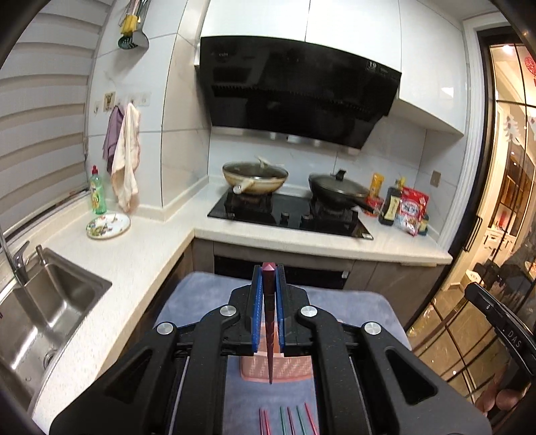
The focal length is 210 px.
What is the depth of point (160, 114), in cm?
59.8
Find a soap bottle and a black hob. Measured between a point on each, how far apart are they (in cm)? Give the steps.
Soap bottle: at (391, 203), depth ≈ 99.6 cm
Black hob: at (289, 215), depth ≈ 90.2 cm
Gap across the image ≈ 59.5 cm
Depth gap = 99.6 - 90.2 = 9.4 cm
Straight-line distance = √(gap across the image² + depth gap²) = √(59.5² + 9.4²) = 60.2 cm
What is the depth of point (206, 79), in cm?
75.2
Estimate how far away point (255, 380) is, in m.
0.331
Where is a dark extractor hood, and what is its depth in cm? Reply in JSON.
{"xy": [294, 88], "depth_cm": 76.9}
